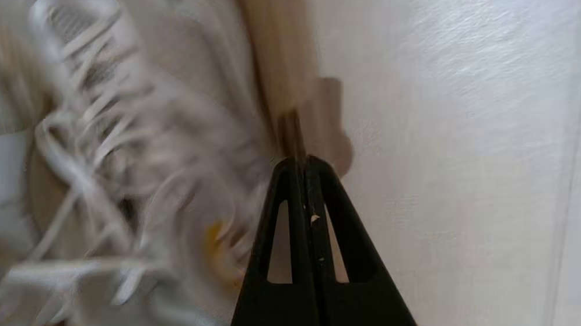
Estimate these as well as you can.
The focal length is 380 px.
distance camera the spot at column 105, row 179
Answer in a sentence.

It's roughly 18.8 centimeters from the lens.

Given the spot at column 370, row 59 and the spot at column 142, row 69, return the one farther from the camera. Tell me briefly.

The spot at column 370, row 59.

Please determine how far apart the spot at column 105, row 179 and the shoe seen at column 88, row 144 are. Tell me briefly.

Around 1.9 centimeters.

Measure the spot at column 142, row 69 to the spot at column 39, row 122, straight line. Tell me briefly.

Best guess: 7.7 centimeters.

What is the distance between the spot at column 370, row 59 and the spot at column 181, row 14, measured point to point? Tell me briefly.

About 11.1 centimeters apart.

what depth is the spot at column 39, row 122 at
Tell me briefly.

Approximately 20.5 centimeters.

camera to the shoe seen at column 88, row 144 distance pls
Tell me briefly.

18.6 centimeters.

